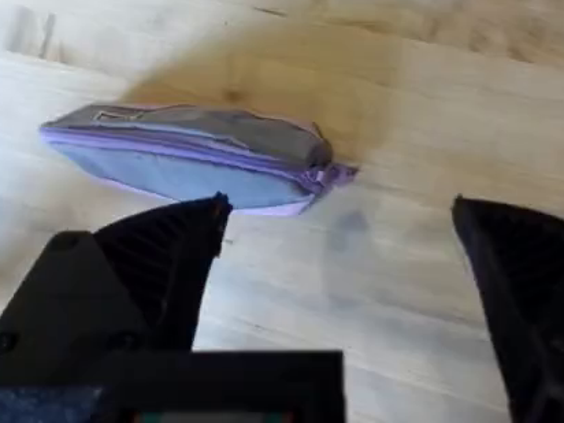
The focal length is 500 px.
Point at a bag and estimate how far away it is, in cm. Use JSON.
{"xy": [189, 159], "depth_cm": 36.8}
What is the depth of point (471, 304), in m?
0.408
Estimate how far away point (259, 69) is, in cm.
45.9
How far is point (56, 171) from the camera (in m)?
0.475
